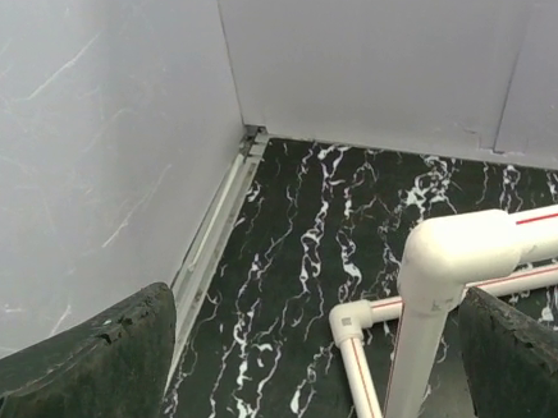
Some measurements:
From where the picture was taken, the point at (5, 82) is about 44 centimetres away.
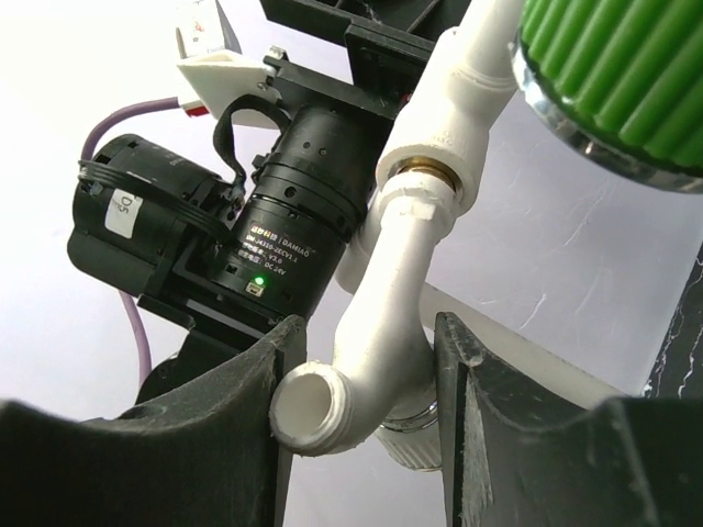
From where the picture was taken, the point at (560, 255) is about 62 centimetres away.
